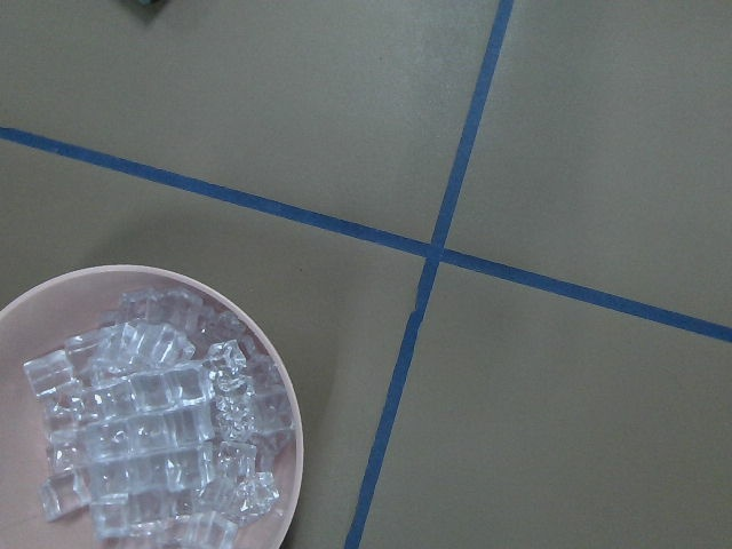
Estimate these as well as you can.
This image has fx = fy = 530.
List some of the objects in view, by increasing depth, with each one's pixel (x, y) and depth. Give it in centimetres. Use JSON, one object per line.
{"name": "pink bowl", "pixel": [38, 323], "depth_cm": 31.4}
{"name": "clear plastic cube", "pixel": [152, 391], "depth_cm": 32.1}
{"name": "clear plastic cube", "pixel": [189, 383], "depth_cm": 32.1}
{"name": "clear plastic cube", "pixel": [149, 471], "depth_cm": 32.1}
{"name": "clear plastic cube", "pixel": [110, 514], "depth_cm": 32.2}
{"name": "clear plastic cube", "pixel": [152, 506], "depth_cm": 32.2}
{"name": "clear plastic cube", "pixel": [189, 424], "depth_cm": 32.2}
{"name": "clear plastic cube", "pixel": [148, 432], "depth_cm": 32.2}
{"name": "clear plastic cube", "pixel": [188, 468], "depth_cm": 32.2}
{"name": "clear plastic cube", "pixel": [184, 502], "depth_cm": 32.2}
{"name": "clear plastic cube", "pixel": [106, 478], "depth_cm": 32.3}
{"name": "clear plastic cube", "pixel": [118, 397], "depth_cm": 32.3}
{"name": "clear plastic cube", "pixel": [104, 439], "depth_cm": 32.5}
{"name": "clear plastic cube", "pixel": [235, 461], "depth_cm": 32.5}
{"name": "clear plastic cube", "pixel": [45, 373], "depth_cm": 33.2}
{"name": "clear plastic cube", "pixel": [69, 454], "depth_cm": 33.2}
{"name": "clear plastic cube", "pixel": [68, 492], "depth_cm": 33.4}
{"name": "clear plastic cube", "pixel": [79, 349], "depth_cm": 33.9}

